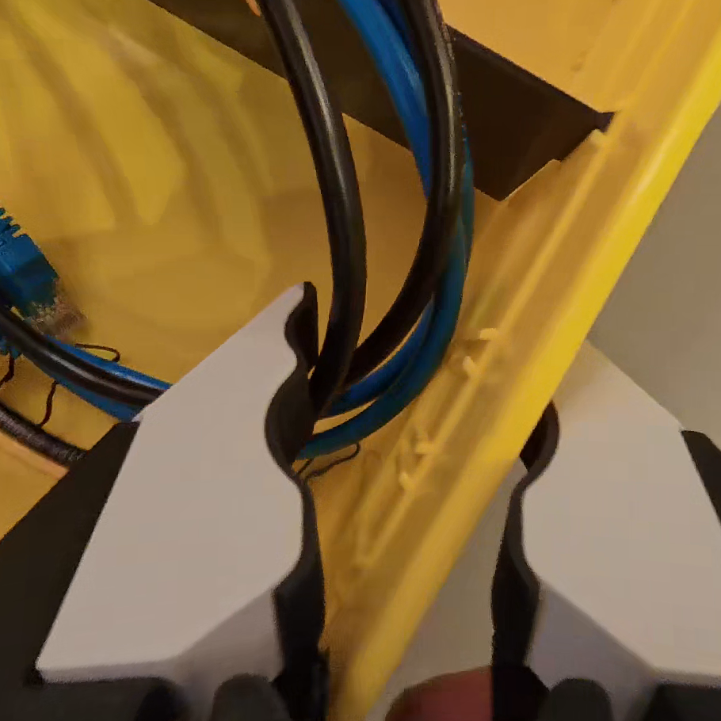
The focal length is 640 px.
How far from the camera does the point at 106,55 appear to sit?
19.0 cm

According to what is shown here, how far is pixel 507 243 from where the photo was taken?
5.39 inches

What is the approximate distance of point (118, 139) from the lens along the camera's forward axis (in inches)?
7.50

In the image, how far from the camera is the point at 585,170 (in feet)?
0.362

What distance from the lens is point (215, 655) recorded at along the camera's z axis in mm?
66

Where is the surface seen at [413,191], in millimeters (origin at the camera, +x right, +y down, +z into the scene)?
(17, -49, 181)

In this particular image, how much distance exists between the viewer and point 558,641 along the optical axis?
69mm

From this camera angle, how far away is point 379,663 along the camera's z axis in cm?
10.3

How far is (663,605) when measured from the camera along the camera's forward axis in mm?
66

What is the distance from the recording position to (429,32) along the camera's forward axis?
0.322 feet
